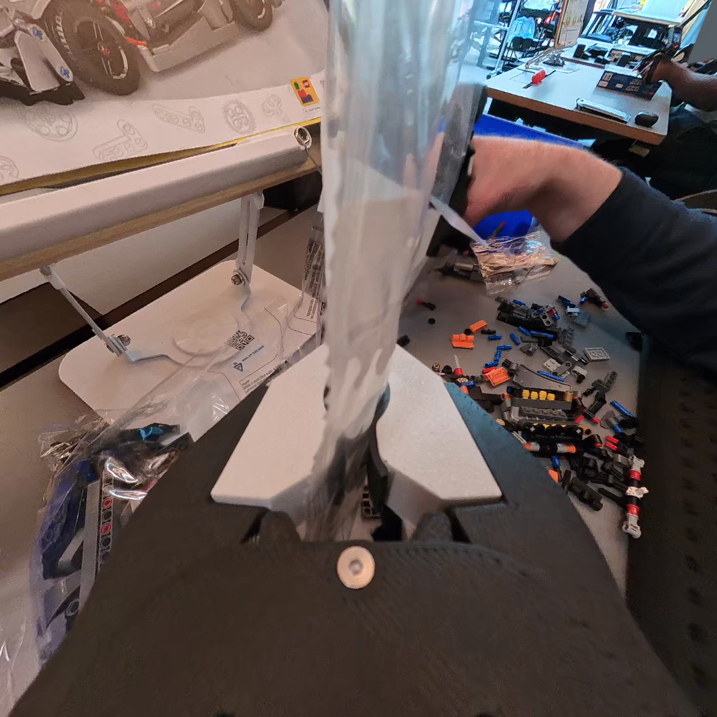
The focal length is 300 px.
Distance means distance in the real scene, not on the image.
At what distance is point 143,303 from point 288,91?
265 millimetres

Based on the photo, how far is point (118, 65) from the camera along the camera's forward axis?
148mm

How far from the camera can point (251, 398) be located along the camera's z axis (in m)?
0.09

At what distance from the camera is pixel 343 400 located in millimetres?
80

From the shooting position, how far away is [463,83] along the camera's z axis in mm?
161

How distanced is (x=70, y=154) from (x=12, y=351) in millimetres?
267

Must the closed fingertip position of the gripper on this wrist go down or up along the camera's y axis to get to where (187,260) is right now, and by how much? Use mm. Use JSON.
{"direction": "up", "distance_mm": 112}

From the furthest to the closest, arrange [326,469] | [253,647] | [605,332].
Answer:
[605,332]
[326,469]
[253,647]

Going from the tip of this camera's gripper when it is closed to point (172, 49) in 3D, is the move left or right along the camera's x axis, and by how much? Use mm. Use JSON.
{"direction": "left", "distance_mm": 101}

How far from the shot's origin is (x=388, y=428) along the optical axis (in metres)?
0.08

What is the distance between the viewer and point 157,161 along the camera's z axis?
16.0 cm

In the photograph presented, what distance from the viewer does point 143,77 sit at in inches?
6.08

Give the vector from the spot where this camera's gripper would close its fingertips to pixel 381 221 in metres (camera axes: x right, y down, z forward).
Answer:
(0.004, -0.012, -0.091)

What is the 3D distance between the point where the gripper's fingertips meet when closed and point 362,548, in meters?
0.11

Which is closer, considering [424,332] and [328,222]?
[328,222]

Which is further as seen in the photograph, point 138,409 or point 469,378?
point 469,378

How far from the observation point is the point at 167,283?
1.186ft

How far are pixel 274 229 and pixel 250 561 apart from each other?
1.539 ft

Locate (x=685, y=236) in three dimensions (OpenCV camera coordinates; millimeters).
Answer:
(298, -111, 275)

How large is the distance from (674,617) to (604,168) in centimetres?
35.4

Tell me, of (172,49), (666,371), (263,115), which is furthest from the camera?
(666,371)

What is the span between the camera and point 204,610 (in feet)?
0.15

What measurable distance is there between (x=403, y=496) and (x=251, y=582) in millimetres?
34

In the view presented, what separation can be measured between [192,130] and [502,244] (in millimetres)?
391

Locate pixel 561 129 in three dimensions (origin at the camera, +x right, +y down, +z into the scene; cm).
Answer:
(92.0, -103.9, 136.7)

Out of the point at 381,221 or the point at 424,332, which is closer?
the point at 381,221

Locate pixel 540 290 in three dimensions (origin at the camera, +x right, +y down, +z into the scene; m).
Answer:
(0.251, -0.093, 0.414)
